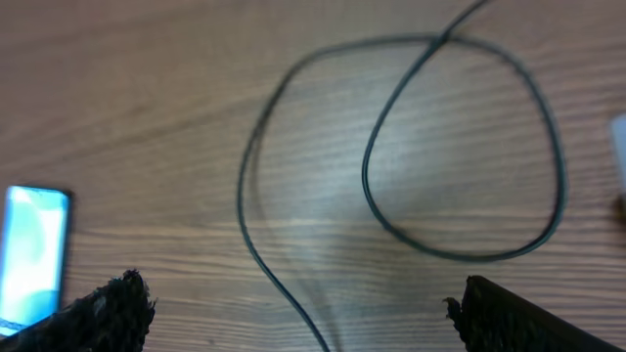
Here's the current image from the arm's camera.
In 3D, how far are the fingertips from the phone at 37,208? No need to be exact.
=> about 37 centimetres
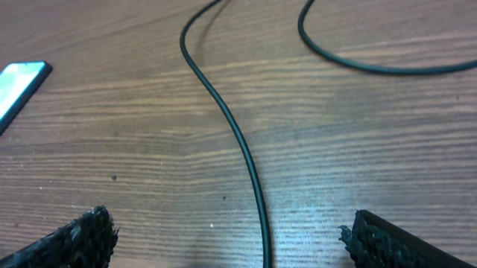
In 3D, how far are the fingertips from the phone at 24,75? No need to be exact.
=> about 34 centimetres
